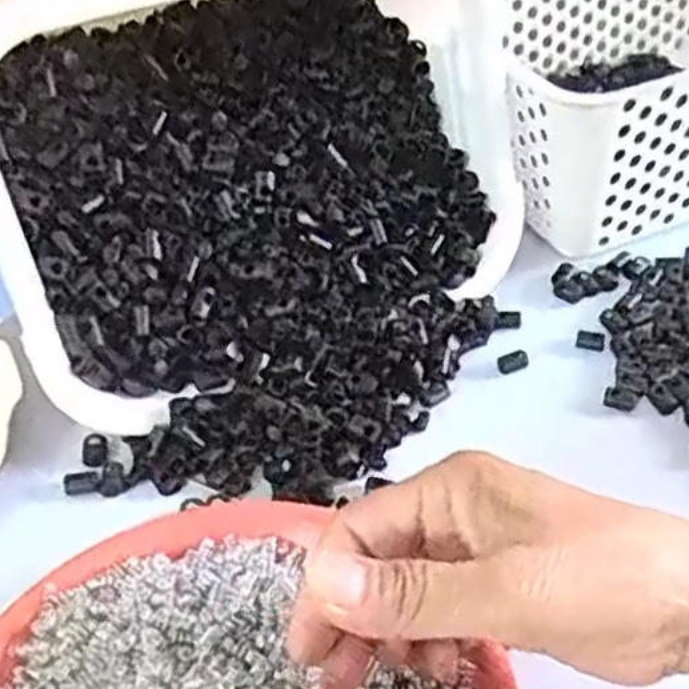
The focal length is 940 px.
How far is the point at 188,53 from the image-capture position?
1.531 feet

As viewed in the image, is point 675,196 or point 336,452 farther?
point 675,196

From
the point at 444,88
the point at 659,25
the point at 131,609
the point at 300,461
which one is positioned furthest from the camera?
the point at 659,25

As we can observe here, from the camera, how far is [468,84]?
1.559 ft

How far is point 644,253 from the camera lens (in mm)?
524

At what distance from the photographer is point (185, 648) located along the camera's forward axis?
333 mm

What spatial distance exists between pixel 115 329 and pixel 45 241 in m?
0.049

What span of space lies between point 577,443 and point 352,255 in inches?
5.69

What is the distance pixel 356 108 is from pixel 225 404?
16.6 centimetres

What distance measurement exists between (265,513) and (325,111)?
20.7 cm

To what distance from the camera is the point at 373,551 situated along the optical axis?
0.296 m

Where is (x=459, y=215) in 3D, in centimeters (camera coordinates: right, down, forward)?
(6.1, -6.8, 49.5)

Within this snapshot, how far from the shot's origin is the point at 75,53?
1.499 ft

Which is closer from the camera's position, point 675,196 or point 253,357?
point 253,357

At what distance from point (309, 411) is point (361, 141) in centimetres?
14.3

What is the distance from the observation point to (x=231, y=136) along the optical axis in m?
0.462

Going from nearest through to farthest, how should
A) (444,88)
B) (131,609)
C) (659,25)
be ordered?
1. (131,609)
2. (444,88)
3. (659,25)

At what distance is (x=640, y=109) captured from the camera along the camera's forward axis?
46.1cm

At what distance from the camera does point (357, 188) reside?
0.480 m

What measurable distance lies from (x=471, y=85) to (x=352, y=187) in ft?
0.259

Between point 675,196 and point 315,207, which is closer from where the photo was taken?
point 315,207

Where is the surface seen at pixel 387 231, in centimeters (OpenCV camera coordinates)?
(2.2, -5.8, 48.1)

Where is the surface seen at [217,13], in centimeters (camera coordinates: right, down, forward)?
(-6.2, -16.3, 47.5)
